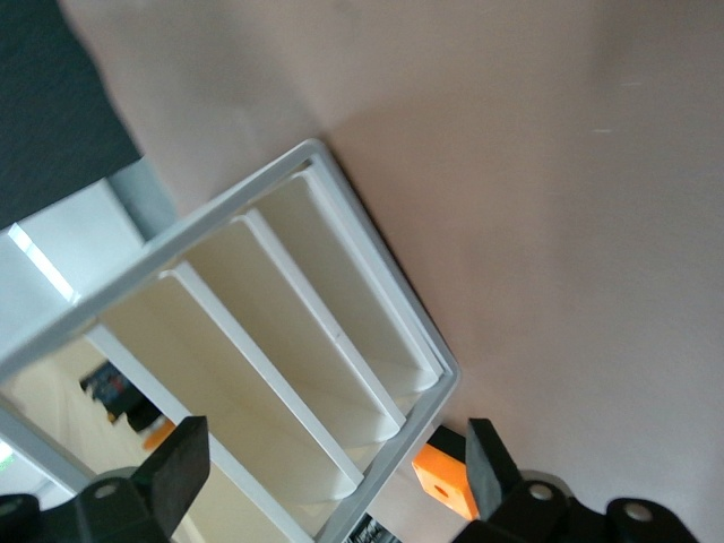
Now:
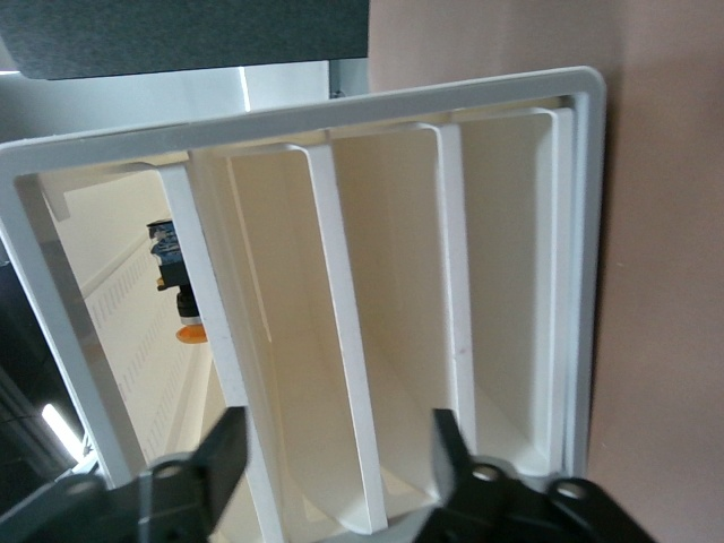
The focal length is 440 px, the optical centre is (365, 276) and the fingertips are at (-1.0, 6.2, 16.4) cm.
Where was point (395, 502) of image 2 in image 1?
[362, 462]
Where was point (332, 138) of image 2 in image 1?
[182, 254]
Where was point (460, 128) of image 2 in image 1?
[257, 207]
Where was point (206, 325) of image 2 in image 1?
[170, 415]
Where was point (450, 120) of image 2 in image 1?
[248, 206]
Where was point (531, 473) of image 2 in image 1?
[429, 386]
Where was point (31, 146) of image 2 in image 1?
out of view
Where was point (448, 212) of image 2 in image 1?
[278, 259]
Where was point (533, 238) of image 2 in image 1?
[339, 245]
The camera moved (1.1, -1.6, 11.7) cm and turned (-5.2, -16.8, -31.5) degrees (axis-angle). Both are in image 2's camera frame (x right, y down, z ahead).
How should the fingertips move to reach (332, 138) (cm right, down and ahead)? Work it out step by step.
Same point in image 1: (182, 254)
Lens distortion: small, but the point shifts too little to triangulate reliably
Depth: about 21.2 cm
Right of the camera = (x - centre x) * depth / focal length = (332 - 365) * 21.2 / 440 = -1.6 cm
Down from the camera = (y - centre y) * depth / focal length = (138 - 276) * 21.2 / 440 = -6.6 cm
From the fingertips = (right, down, depth) - fingertips = (-1.6, -6.6, 21.2) - (-1.0, 6.2, 16.4) = (-0.6, -12.8, 4.8) cm
Between the fingers? no
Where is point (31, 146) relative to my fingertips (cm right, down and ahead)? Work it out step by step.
Same point in image 1: out of view, so can't triangulate
Depth: about 17.7 cm
Right of the camera: about -13.6 cm
Down from the camera: about -5.3 cm
From the fingertips = (right, down, depth) - fingertips = (-13.6, -5.3, 17.7) - (-1.0, 6.2, 16.4) = (-12.6, -11.5, 1.3) cm
Between the fingers? no
